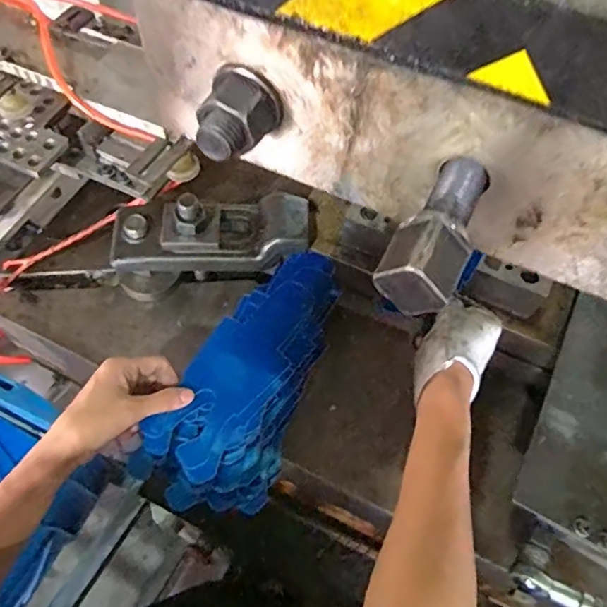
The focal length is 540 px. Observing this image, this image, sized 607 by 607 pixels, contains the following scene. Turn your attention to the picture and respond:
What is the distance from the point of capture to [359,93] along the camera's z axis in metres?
0.271

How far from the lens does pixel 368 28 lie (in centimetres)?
24.7

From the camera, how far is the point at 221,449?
0.443 metres

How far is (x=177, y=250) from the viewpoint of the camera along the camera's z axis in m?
0.537

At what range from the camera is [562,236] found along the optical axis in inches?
11.29

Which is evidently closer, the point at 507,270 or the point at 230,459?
the point at 230,459

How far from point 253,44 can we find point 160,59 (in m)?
0.073

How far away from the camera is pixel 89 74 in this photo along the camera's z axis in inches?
18.94

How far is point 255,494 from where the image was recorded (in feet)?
1.574

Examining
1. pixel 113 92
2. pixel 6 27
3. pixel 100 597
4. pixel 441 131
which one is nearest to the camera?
pixel 441 131

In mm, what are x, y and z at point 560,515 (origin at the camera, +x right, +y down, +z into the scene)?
(203, 168, 429)

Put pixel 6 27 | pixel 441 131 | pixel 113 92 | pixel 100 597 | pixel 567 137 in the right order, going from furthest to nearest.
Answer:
pixel 100 597 → pixel 6 27 → pixel 113 92 → pixel 441 131 → pixel 567 137

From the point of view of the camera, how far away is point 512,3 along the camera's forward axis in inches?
8.29

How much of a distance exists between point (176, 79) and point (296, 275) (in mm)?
241

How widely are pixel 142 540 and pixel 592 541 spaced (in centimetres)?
104.4

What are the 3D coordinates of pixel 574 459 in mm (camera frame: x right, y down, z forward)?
(223, 128, 446)

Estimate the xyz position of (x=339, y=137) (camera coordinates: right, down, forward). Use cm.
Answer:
(2.0, -9.2, 30.1)

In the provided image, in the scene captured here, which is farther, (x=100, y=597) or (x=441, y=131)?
(x=100, y=597)

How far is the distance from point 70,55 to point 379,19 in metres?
0.374

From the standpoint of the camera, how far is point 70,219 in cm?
65.8

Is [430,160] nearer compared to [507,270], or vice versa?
[430,160]

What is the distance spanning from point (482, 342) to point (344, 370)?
18.2 cm

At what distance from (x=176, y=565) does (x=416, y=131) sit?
107.3 centimetres
